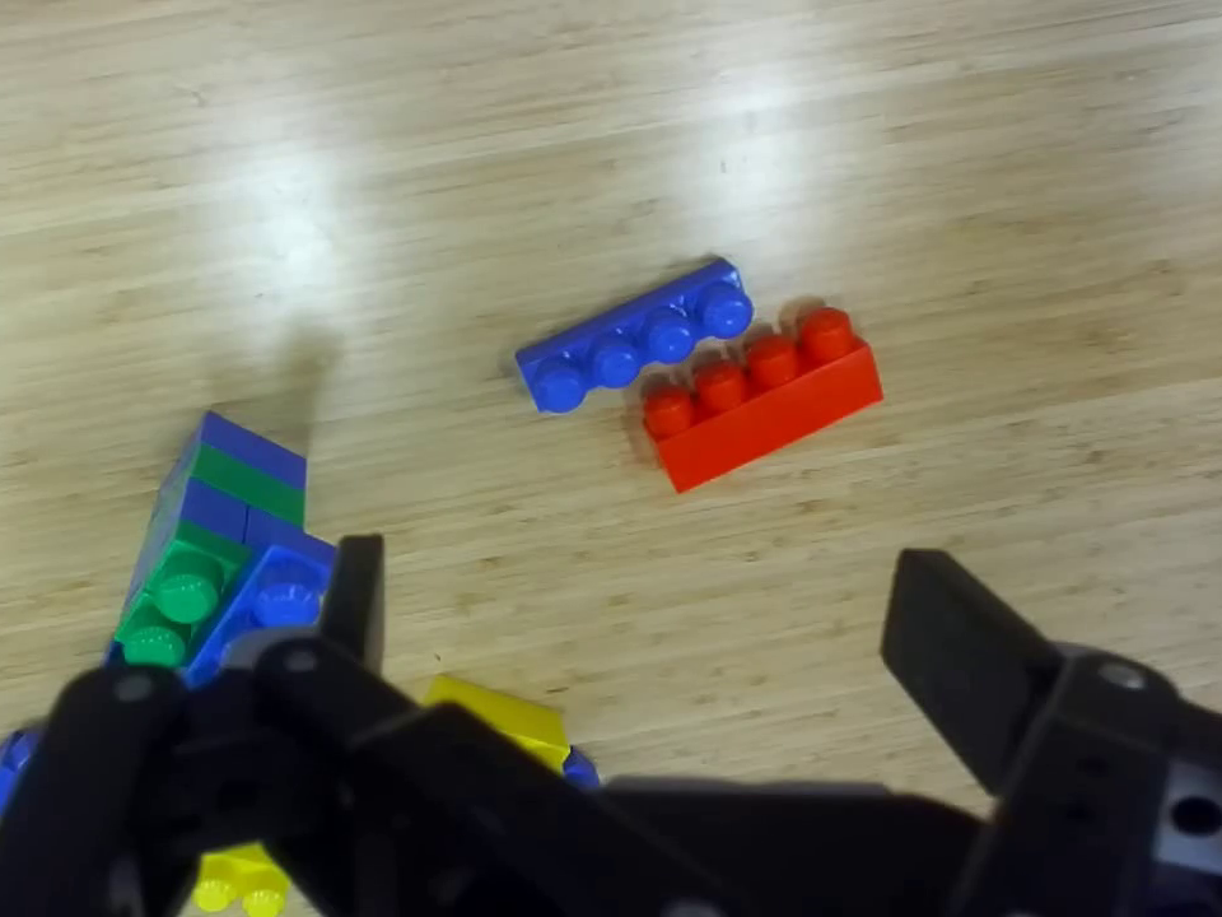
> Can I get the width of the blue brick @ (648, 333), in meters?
0.036 meters
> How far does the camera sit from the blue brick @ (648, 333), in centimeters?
49.0 centimeters
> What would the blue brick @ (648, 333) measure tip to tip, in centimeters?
12.3 centimeters
